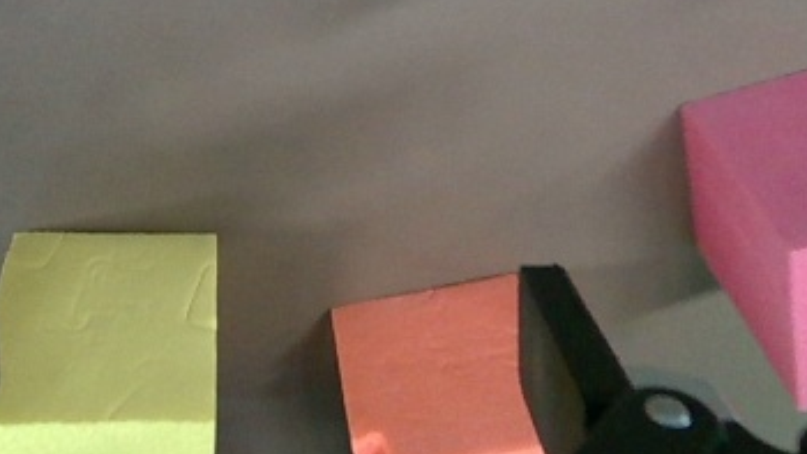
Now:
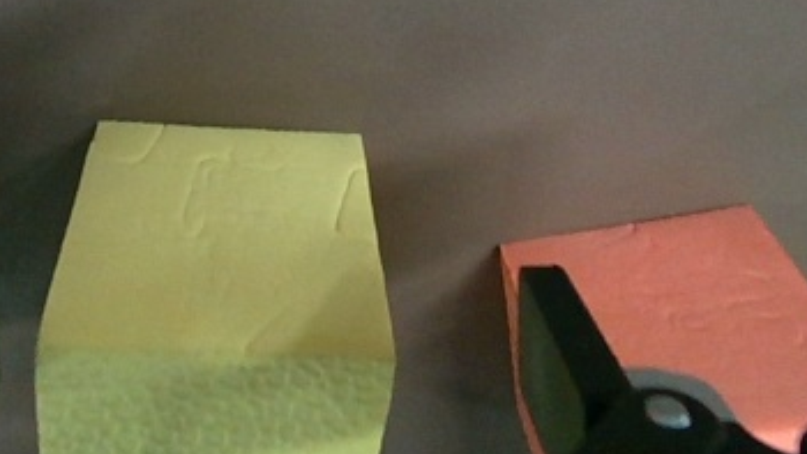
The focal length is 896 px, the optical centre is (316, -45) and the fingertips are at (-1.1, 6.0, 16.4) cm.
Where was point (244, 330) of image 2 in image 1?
[111, 402]
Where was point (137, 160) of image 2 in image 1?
[41, 265]
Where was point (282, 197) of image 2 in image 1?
[149, 292]
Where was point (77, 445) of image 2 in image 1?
out of view
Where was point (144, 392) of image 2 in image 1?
[37, 452]
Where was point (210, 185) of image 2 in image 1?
[96, 285]
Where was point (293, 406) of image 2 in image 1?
out of view
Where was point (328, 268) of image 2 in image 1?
[177, 350]
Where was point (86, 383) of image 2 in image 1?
out of view
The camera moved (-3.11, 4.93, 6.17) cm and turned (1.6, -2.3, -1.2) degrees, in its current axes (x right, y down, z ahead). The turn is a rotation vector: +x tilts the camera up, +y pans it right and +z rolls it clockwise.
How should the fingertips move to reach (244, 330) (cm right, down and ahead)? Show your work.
Match in image 1: (111, 402)
Lens distortion: small
Corrected for the turn = (111, 402) rotated by (-1.6, 2.3, 1.2) degrees = (136, 426)
Shift in x = 136 - 244 = -108 px
Pixels from centre = 136 - 316 = -180 px
Depth = (focal length · move right - pixels from centre · move ahead) / shift = (896 · (-3.11) - (-180) · 6.17) / (-108) = (-2786.56 - (-1110.6)) / (-108) = -1675.96 / (-108) = 15.5 cm
Right of the camera = (x - centre x) · depth / focal length = (244 - 316) · 15.5 / 896 = -1.2 cm
Down from the camera = (y - centre y) · depth / focal length = (330 - (-45)) · 15.5 / 896 = 6.5 cm
Offset = (right, down, depth) - fingertips = (-1.2, 6.5, 15.5) - (-1.1, 6.0, 16.4) = (-0.1, 0.5, -0.9) cm
Between the fingers? yes
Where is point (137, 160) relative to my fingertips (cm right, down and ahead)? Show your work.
Match in image 1: (41, 265)
Lens distortion: small
Corrected for the turn = (41, 265) rotated by (-1.6, 2.3, 1.2) degrees = (71, 284)
Shift in y = 284 - 160 = 124 px
Pixels from centre = 284 - (-45) = 329 px
Depth = (focal length · move down - pixels from centre · move ahead) / shift = (896 · 4.93 - 329 · 6.17) / 124 = (4417.28 - 2029.93) / 124 = 2387.35 / 124 = 19.3 cm
Right of the camera = (x - centre x) · depth / focal length = (137 - 316) · 19.3 / 896 = -3.9 cm
Down from the camera = (y - centre y) · depth / focal length = (160 - (-45)) · 19.3 / 896 = 4.4 cm
Offset = (right, down, depth) - fingertips = (-3.9, 4.4, 19.3) - (-1.1, 6.0, 16.4) = (-2.8, -1.6, 2.9) cm
Between the fingers? no
